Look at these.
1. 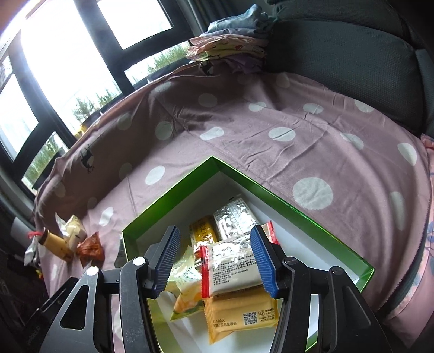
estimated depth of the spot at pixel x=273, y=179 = 28.7 centimeters
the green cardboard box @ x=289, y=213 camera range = 16.9 centimeters
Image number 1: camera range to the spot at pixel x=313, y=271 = 6.8 centimeters
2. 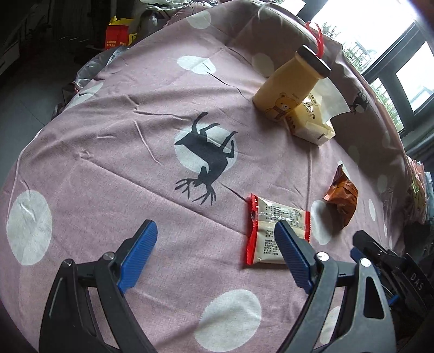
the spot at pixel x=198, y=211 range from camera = 14.1 centimeters
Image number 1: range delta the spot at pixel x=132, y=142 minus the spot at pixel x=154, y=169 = 7.6 centimeters
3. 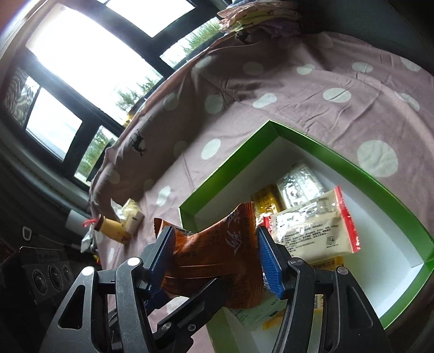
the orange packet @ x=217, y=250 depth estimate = 10.0 centimeters
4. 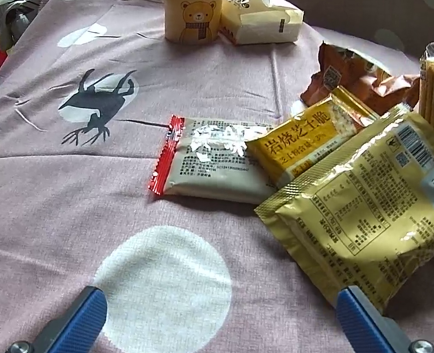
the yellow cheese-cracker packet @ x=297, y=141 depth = 15.9 centimeters
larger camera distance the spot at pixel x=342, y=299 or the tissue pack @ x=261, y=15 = the tissue pack @ x=261, y=15
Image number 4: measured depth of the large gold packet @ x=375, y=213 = 12.9 centimeters
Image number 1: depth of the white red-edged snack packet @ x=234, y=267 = 16.0 centimeters
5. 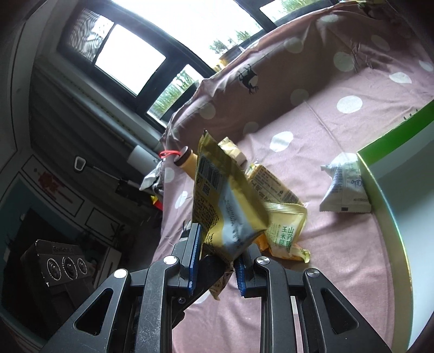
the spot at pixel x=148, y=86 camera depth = 109.3 centimeters
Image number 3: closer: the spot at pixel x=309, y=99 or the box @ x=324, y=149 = the box @ x=324, y=149
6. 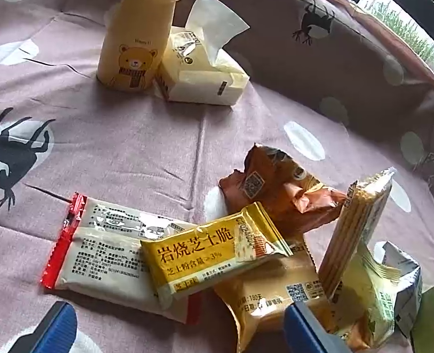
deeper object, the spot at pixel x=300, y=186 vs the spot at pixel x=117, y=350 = the spot at pixel x=300, y=186
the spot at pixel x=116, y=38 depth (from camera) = 26.5 centimeters
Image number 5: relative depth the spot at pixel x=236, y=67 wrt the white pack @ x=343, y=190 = 32.4 centimeters
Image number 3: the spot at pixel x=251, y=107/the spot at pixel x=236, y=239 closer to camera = the spot at pixel x=236, y=239
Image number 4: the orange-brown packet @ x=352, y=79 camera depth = 18.9 centimeters
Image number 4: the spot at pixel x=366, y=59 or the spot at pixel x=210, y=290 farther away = the spot at pixel x=366, y=59
